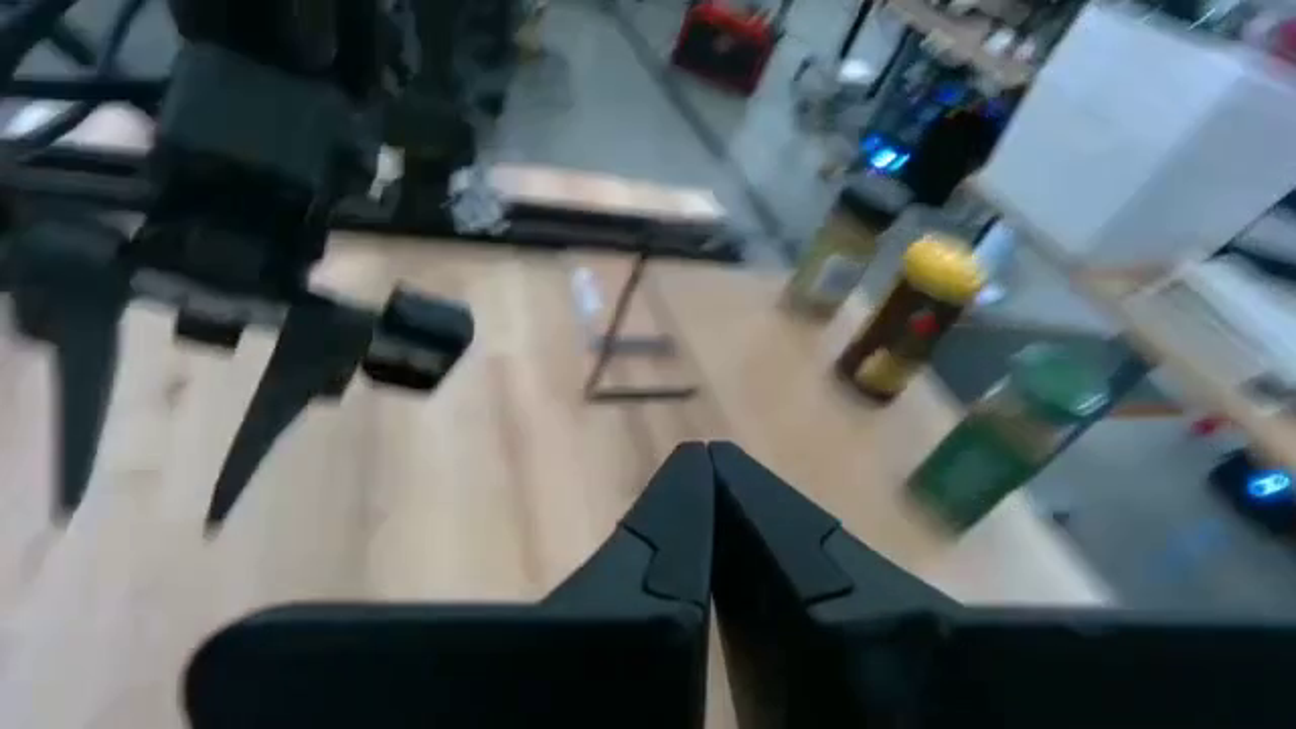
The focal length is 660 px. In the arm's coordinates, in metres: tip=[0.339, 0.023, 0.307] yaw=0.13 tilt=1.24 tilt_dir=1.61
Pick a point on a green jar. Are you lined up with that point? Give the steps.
Green jar: at (1041, 403)
Going straight down, the gripper lands: below the image
Error right in the image ≈ 0.219 m
Error up in the image ≈ 0.165 m
Image right, in the arm's axes = (cos(yaw), sin(yaw)) = (cos(0.13), sin(0.13)) = (0.992, 0.130)
Image up, in the arm's axes = (-sin(yaw), cos(yaw)) = (-0.130, 0.992)
Move = error right × image right + error up × image up = 0.219 × (0.992, 0.130) + 0.165 × (-0.130, 0.992) = (0.196, 0.192) m
Target = tip + move = (0.339, 0.023) + (0.196, 0.192) = (0.535, 0.215) m
Distance to move = √(0.196² + 0.192²) = 0.274 m
Lined up (within 0.02 m)? 0.274 ≥ 0.02, so no
